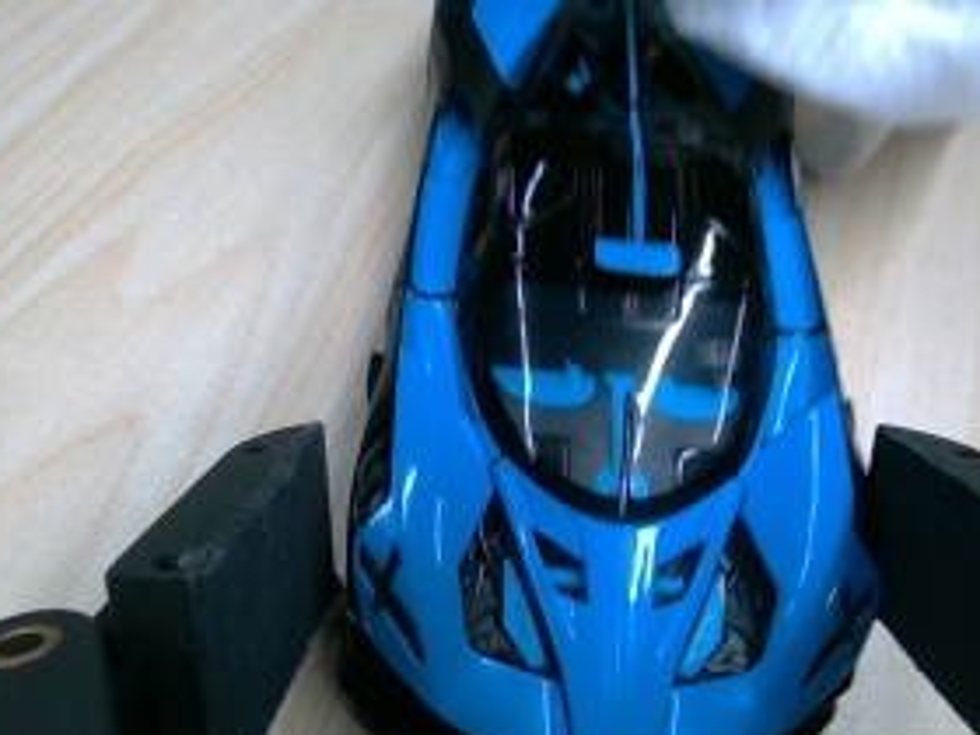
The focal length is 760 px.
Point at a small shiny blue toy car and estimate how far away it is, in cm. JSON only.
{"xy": [614, 582], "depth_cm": 7.9}
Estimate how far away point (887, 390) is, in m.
0.137
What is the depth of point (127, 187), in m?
0.140
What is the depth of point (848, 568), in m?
0.084
